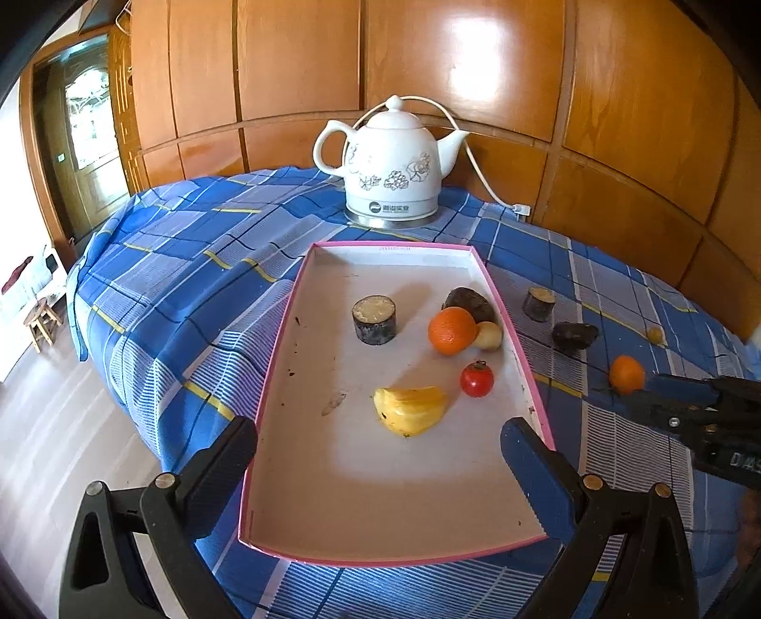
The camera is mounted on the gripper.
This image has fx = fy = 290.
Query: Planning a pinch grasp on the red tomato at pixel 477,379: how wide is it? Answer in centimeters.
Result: Approx. 2.6 centimeters.
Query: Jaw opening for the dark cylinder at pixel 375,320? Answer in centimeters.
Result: Approx. 3.4 centimeters.
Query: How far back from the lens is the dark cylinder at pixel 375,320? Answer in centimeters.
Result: Approx. 23.4 centimeters.
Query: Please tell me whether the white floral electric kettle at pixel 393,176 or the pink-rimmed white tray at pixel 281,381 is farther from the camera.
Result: The white floral electric kettle.
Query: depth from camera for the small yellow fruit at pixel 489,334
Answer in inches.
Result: Approx. 9.2 inches.
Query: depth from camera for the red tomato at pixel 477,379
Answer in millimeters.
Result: Approx. 200 millimeters.
